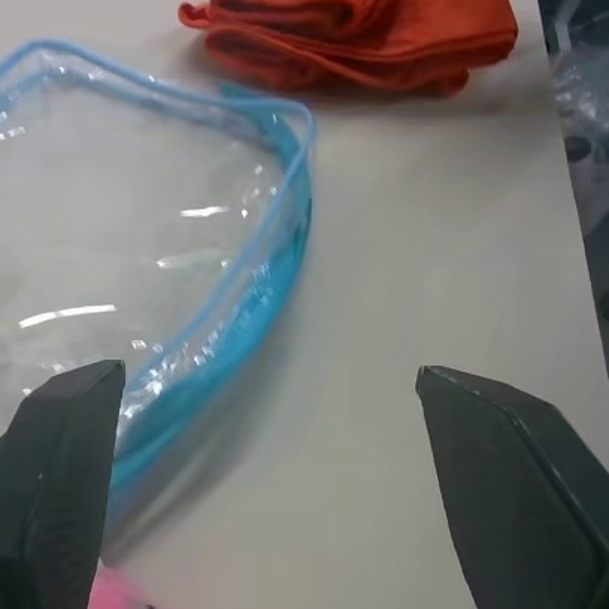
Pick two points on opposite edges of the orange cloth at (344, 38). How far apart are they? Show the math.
Actual size ≈ 16.7 cm
Edges: (206, 38), (515, 38)
Size in the image = 515 − 206 = 309 px
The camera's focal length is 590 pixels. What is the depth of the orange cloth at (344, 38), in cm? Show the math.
Distance = focal length × actual size / size in the image = 590 × 16.7 / 309 = 31.9 cm
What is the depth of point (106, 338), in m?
0.236
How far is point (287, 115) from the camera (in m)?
0.318
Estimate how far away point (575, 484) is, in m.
0.064
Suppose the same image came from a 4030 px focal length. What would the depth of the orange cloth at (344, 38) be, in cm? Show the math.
Distance = focal length × actual size / size in the image = 4030 × 16.7 / 309 = 217.8 cm
